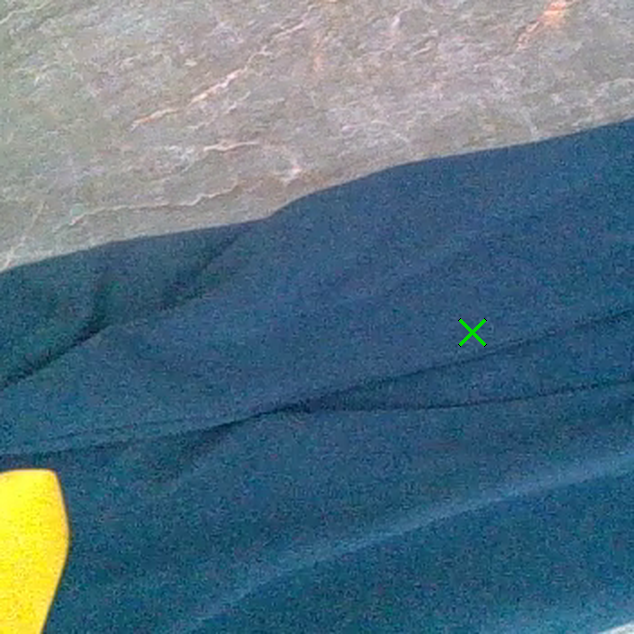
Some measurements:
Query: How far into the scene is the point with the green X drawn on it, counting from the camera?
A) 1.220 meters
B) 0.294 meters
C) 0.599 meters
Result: B) 0.294 meters
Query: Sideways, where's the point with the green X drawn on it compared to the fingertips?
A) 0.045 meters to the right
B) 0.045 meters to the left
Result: A) 0.045 meters to the right
